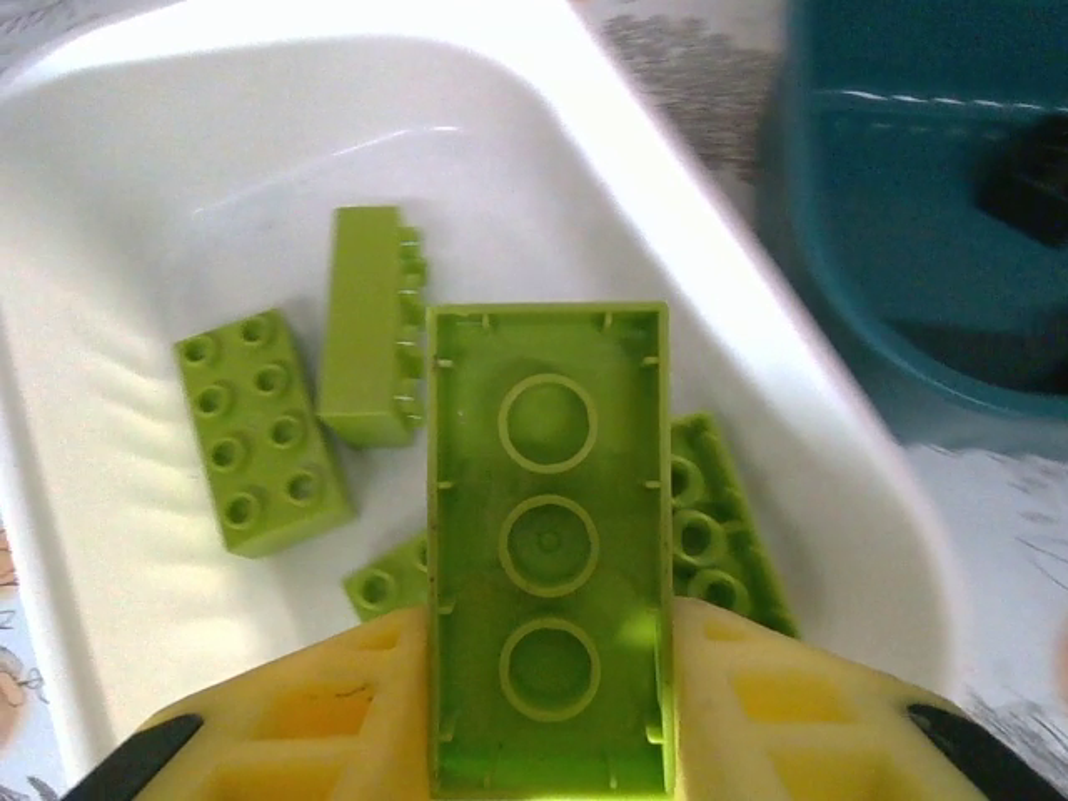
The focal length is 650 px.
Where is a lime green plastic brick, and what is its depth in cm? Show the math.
Location: (551, 493)
Opposite edges: (429, 552), (669, 550)
Apparent size = √((669 − 429)² + (552 − 550)²) = 240 px
Real size ≈ 3.1 cm
Depth = focal length × real size / apparent size = 650 × 3.1 / 240 = 8.4 cm
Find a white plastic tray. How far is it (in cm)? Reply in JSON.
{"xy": [184, 146], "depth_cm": 19.5}
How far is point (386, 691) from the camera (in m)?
0.068
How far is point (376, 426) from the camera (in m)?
0.175
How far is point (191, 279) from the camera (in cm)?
21.2
